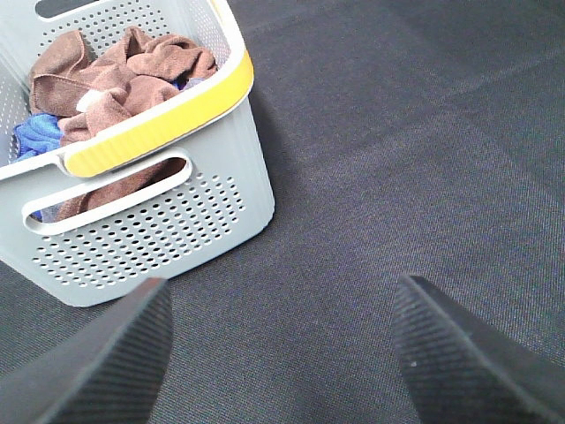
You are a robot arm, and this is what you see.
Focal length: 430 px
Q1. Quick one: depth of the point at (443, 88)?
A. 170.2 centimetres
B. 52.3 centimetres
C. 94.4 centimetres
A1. B

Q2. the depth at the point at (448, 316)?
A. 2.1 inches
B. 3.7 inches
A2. B

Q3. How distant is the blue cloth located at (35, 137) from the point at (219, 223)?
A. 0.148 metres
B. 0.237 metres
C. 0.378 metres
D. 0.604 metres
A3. B

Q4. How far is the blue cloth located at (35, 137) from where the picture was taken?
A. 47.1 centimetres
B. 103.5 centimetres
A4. A

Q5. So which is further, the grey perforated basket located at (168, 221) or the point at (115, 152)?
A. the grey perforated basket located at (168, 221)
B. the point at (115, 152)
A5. A

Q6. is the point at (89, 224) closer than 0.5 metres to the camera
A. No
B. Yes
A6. B

